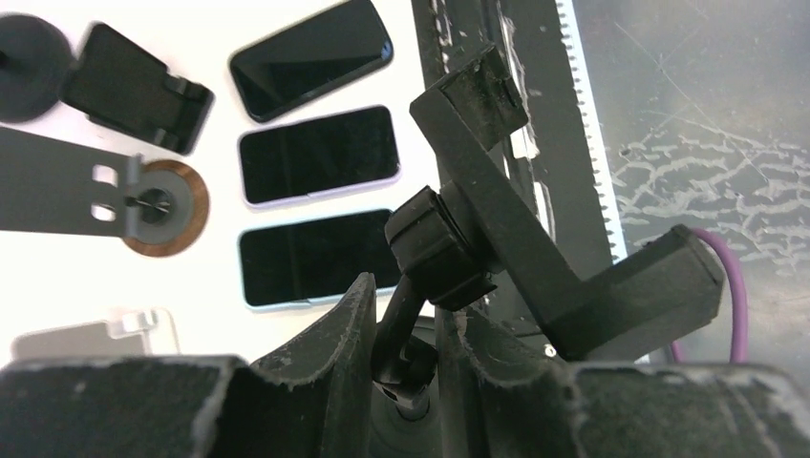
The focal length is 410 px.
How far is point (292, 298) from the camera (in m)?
0.361
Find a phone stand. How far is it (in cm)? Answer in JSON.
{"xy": [79, 190], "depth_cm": 30.1}
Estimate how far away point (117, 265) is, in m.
0.388
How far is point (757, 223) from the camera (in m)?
0.346
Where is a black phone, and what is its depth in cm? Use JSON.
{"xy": [319, 156], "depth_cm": 37.4}
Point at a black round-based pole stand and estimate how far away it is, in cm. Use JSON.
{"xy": [34, 47], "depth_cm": 40.6}
